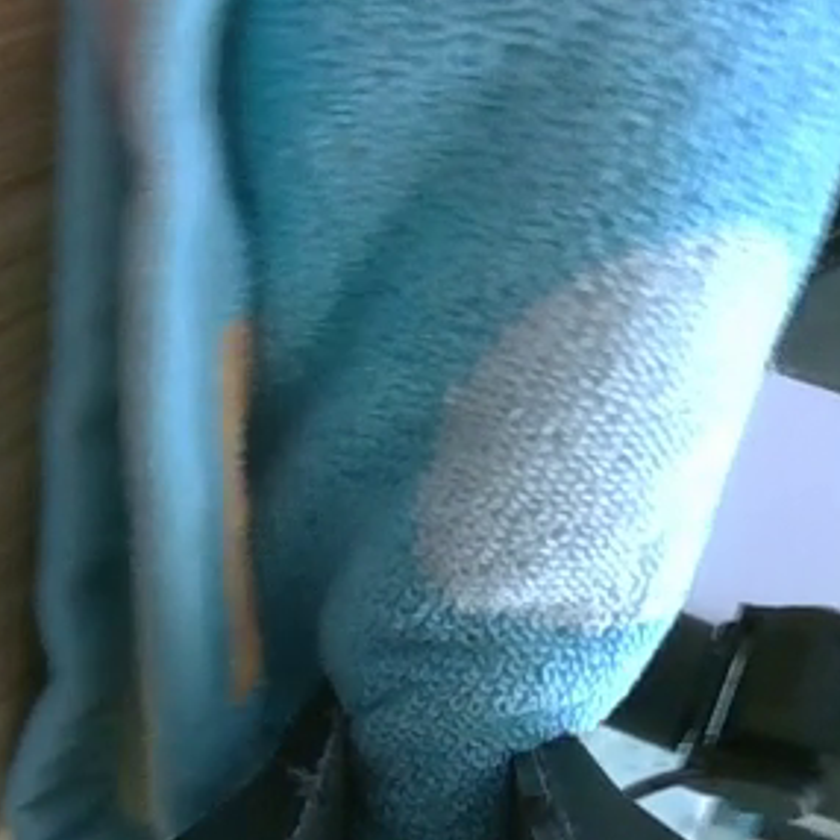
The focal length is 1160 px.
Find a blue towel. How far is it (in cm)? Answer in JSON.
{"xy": [453, 151], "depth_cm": 10.1}
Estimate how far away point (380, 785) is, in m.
0.121
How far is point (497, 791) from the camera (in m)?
0.102
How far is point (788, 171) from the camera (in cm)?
10.1
